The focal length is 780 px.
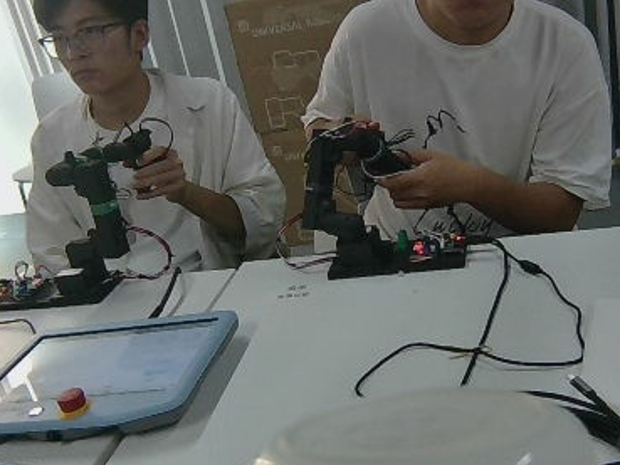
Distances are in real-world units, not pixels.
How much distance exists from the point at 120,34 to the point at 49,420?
79.8 centimetres

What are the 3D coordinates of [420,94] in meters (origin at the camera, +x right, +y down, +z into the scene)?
(0.195, -0.242, 1.368)

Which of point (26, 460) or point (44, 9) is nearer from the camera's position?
point (26, 460)

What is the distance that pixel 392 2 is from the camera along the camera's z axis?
138.2 cm

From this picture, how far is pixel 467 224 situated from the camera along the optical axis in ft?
4.631

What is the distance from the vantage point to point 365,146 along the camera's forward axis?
48.23 inches

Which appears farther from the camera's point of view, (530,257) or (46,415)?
(530,257)

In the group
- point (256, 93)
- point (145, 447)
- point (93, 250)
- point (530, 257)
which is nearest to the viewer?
point (145, 447)

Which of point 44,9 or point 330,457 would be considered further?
point 44,9

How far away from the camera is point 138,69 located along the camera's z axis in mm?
1514

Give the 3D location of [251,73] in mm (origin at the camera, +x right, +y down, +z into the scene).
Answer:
(-215, -590, 2938)

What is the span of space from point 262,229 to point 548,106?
1.903 feet

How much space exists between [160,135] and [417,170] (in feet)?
1.687

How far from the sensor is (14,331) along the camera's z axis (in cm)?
117.3

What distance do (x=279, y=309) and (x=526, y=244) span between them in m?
0.358

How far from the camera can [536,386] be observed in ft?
2.588

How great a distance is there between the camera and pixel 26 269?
1.308m

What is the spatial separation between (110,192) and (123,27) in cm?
38.1

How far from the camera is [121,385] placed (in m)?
0.912

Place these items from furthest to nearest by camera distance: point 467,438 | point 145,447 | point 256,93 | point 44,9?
point 256,93 > point 44,9 > point 145,447 > point 467,438

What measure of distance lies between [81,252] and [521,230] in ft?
2.447

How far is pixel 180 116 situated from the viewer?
1525mm

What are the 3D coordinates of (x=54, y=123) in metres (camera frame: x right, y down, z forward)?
(-0.497, -0.213, 1.581)
